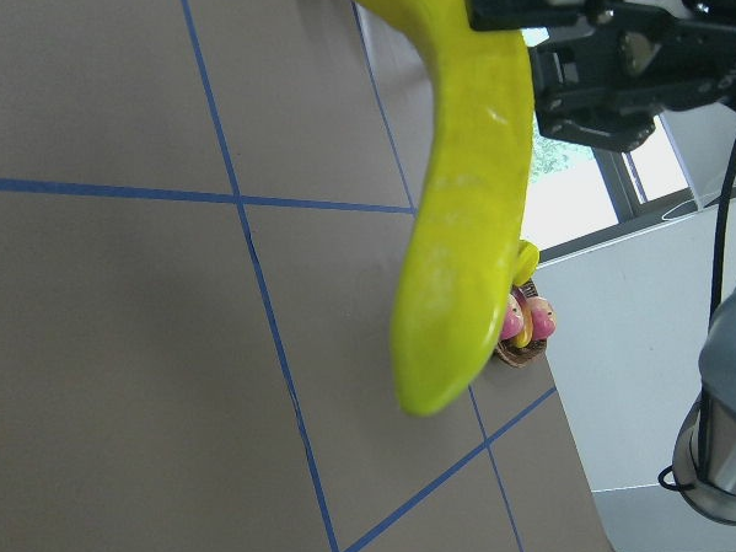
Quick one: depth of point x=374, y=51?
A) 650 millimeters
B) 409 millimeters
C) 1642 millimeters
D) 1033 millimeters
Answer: D
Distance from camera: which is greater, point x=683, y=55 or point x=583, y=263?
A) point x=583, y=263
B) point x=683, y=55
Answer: A
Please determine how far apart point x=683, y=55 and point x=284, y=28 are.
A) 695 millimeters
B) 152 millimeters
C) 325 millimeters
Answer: A
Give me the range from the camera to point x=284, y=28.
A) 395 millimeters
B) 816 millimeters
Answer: B
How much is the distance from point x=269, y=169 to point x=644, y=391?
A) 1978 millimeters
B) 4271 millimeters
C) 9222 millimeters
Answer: A
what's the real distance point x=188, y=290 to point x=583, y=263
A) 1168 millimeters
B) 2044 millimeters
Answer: B
